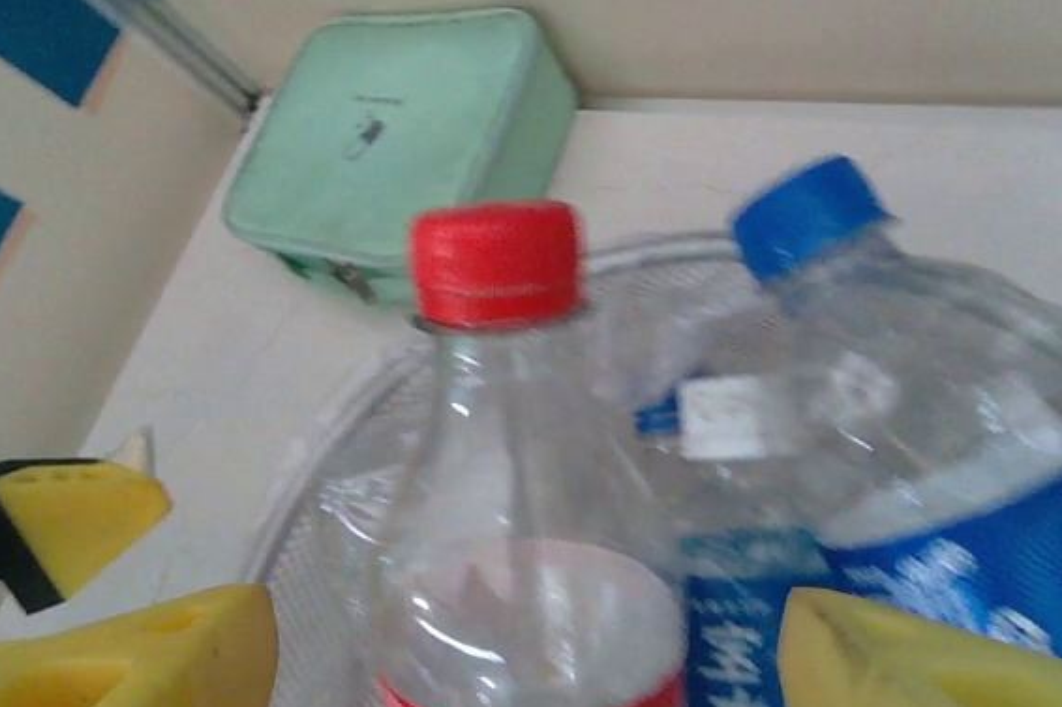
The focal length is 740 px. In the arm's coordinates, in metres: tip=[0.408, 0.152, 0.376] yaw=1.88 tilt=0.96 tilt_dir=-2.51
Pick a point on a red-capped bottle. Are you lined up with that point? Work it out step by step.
Red-capped bottle: at (522, 548)
Going straight down, the gripper lands at: (628, 641)
Gap right in the picture ≈ -0.014 m
Gap up in the picture ≈ 0.015 m
Picture right, in the arm's axes = (cos(yaw), sin(yaw)) = (cos(1.88), sin(1.88)) = (-0.304, 0.953)
Picture up, in the arm's axes = (-sin(yaw), cos(yaw)) = (-0.953, -0.304)
Move = gap right * picture right + gap up * picture up = -0.014 * (-0.304, 0.953) + 0.015 * (-0.953, -0.304) = (-0.010, -0.018) m
Goal = tip + move = (0.408, 0.152) + (-0.010, -0.018) = (0.398, 0.134) m
Distance to move = sqrt((-0.010)^2 + (-0.018)^2) = 0.021 m
Lined up (within 0.02 m)? 0.021 >= 0.02, so no
